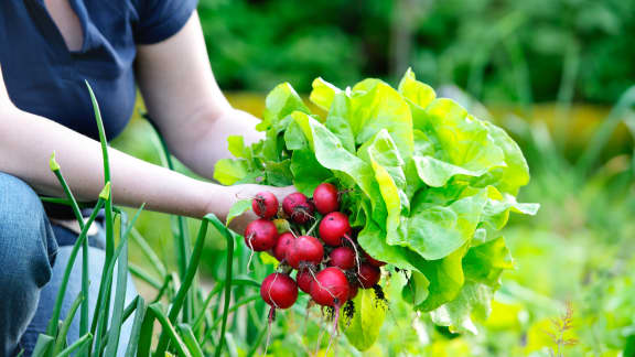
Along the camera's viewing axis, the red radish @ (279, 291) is 89.7 centimetres out.
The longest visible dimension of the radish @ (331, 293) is 8.2 centimetres.
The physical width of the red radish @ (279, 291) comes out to 3.7 centimetres.
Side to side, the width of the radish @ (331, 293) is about 3.6 centimetres.
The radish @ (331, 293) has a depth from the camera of 87.3 centimetres.
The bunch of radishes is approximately 13.5 centimetres in width.
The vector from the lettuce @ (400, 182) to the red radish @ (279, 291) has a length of 15.8 centimetres.
